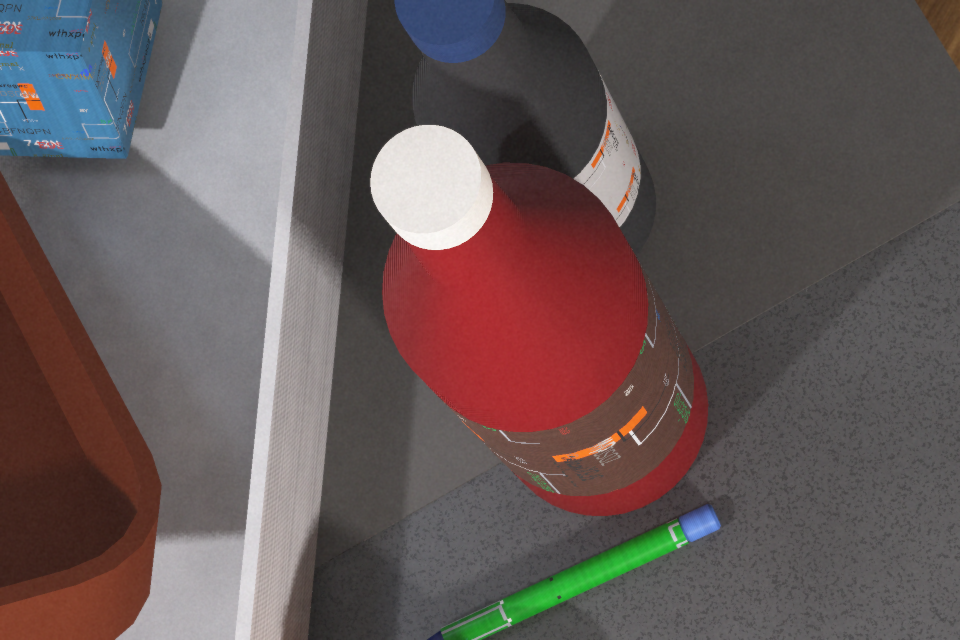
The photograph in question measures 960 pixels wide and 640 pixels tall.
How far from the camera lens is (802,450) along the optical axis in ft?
3.626

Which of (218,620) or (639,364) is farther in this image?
(218,620)

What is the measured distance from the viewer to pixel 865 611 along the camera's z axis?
1.088 m

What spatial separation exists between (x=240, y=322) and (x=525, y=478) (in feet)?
0.468

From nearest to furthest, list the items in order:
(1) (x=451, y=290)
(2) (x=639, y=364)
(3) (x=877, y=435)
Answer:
(1) (x=451, y=290) < (2) (x=639, y=364) < (3) (x=877, y=435)

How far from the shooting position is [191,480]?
114.2 cm

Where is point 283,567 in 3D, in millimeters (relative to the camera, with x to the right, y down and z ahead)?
(-68, 85, 1087)

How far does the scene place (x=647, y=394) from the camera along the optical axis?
1.001 m

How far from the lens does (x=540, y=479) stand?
105.3 centimetres

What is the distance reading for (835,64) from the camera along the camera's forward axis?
113.4 centimetres

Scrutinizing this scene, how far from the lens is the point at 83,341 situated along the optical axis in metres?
1.080

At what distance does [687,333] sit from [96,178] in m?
0.231

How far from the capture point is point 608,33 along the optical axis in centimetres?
115.4

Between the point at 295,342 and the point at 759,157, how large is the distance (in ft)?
0.596

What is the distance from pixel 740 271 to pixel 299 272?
158mm

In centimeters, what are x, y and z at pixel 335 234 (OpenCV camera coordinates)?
(-5.2, -3.1, 114.1)

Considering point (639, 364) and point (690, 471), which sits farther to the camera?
point (690, 471)

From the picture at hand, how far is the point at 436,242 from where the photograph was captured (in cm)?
84.0

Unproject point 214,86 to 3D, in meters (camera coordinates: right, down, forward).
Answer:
(-0.099, -0.087, 1.176)

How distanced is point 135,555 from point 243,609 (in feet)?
0.163

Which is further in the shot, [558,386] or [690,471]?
[690,471]

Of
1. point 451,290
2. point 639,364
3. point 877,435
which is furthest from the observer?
point 877,435

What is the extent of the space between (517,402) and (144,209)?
0.922ft
